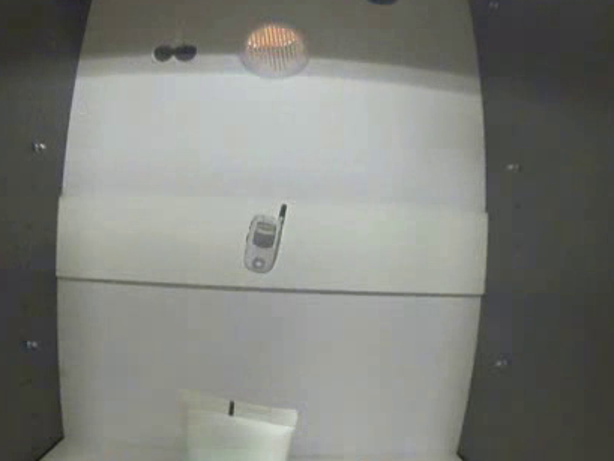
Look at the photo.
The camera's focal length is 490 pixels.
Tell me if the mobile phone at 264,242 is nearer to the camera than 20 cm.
no

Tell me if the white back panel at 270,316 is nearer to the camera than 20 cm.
no

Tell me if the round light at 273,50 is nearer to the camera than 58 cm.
yes

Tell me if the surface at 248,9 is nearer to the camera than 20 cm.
no

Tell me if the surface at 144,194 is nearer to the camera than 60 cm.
yes

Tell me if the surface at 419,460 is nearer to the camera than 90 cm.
yes

